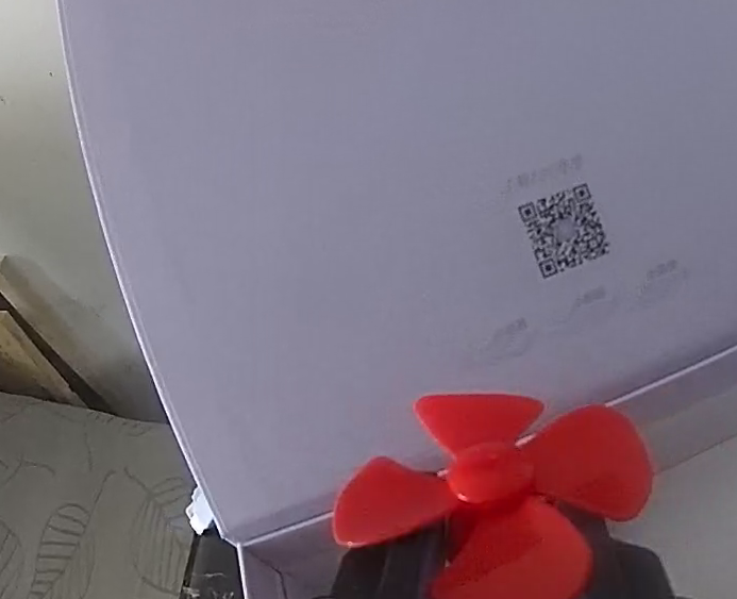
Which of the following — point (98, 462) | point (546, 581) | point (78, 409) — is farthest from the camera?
point (78, 409)

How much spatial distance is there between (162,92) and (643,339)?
0.462ft

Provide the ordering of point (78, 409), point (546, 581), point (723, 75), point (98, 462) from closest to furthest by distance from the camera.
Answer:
point (546, 581)
point (723, 75)
point (98, 462)
point (78, 409)

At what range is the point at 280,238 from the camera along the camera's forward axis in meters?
0.160

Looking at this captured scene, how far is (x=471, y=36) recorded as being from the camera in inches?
6.05

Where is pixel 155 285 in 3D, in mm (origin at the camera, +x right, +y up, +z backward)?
(-55, 4, -163)

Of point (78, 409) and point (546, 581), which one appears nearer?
point (546, 581)

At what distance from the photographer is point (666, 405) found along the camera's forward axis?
161 millimetres

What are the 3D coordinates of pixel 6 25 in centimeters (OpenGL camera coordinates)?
(-29.0, 20.6, -41.8)

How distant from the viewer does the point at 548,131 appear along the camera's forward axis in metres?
0.152

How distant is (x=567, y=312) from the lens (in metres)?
0.154

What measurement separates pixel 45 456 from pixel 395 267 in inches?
25.77

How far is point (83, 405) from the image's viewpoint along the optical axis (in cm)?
78.8

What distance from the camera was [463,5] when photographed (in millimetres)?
154

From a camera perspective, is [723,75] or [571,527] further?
[723,75]

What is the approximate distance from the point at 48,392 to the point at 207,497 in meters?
0.704

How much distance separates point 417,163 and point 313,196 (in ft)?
0.087

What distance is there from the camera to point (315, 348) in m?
0.160

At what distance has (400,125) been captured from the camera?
6.15 inches

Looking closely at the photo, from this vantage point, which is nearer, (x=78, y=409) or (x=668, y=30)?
(x=668, y=30)

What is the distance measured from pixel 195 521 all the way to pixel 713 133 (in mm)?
223

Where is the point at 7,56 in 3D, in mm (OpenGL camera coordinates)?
(-298, 189, -441)

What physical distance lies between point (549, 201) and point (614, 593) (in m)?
0.099
